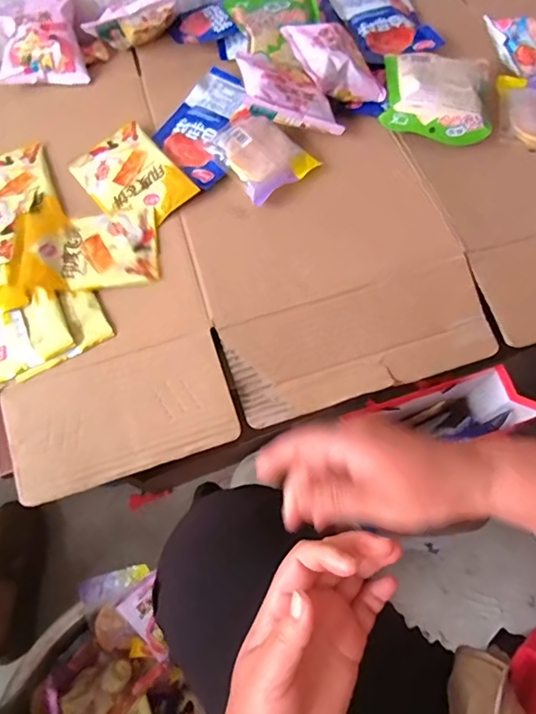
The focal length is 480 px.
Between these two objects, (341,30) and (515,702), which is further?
(341,30)

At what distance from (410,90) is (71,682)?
912 mm

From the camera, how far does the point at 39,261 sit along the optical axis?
51.7 cm

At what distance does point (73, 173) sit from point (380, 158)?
0.38 m

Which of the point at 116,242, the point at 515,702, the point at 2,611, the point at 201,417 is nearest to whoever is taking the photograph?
the point at 515,702

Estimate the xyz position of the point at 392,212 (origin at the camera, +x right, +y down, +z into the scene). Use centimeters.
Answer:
(14.0, -16.2, 52.9)

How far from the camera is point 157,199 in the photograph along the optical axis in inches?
21.92

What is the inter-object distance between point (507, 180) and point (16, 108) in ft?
2.12

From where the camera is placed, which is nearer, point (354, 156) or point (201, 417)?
point (201, 417)

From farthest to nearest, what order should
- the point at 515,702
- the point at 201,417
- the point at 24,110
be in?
the point at 24,110 > the point at 201,417 > the point at 515,702

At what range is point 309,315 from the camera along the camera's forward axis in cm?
50.0

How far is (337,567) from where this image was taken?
30.5cm

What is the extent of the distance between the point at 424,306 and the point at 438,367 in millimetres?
65

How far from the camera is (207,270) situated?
0.52 m

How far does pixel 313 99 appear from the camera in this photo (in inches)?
21.83

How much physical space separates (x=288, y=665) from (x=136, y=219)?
0.46 metres

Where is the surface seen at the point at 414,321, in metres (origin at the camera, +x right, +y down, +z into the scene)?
(0.155, -0.039, 0.506)

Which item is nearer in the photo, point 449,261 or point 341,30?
point 449,261

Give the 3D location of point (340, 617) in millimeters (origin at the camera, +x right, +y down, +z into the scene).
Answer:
(50, 178, 339)

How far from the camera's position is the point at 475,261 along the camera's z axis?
20.11 inches

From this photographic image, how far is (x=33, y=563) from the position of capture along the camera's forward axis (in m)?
0.84

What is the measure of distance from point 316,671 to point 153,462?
0.766 feet

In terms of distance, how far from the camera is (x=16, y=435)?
18.70 inches
